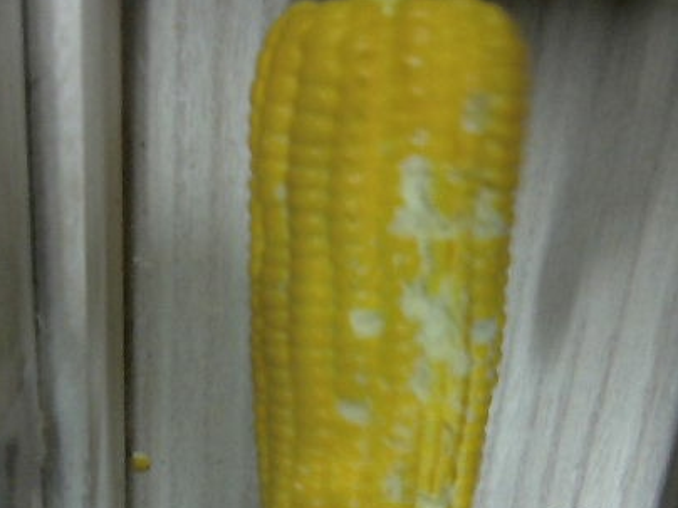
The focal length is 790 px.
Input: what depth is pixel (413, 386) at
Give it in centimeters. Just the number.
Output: 13
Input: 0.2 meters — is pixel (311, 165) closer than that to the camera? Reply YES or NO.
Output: YES
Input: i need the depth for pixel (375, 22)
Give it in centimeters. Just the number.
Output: 12
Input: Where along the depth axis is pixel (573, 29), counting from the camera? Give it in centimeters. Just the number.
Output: 17
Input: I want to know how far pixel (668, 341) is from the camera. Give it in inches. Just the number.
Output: 8
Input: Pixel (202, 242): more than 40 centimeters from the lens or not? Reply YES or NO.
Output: NO
